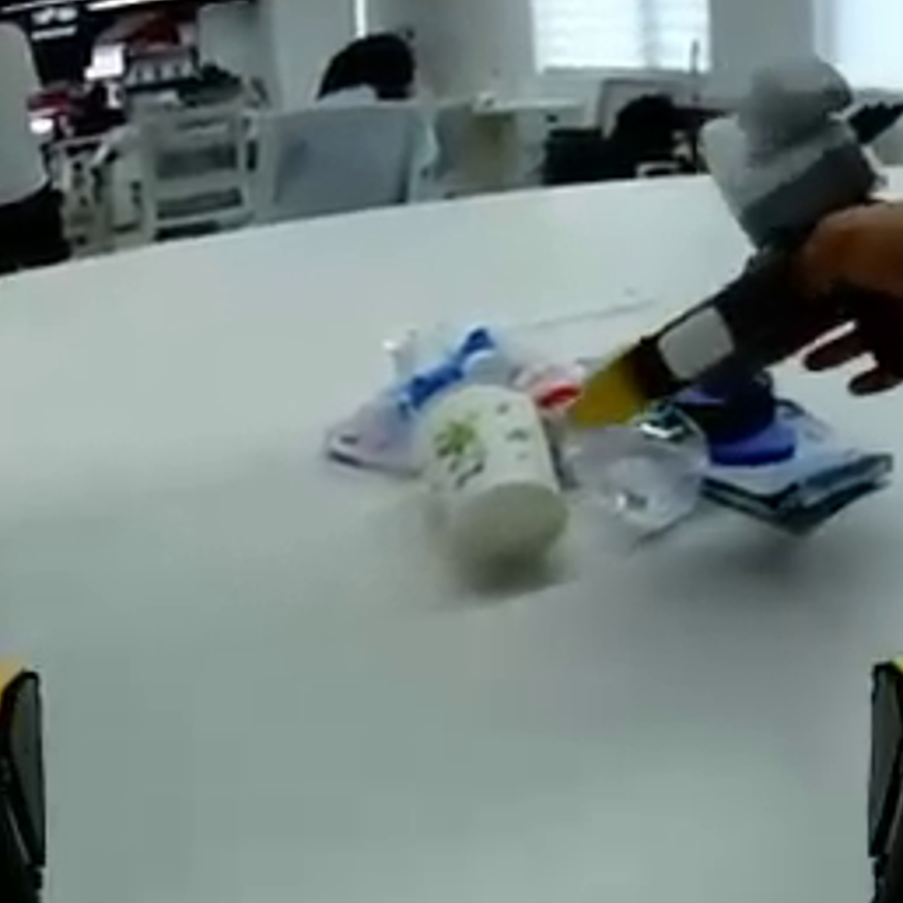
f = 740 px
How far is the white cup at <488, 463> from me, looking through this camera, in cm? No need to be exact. 34 cm
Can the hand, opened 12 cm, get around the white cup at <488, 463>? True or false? true
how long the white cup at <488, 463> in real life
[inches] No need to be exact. 4 in
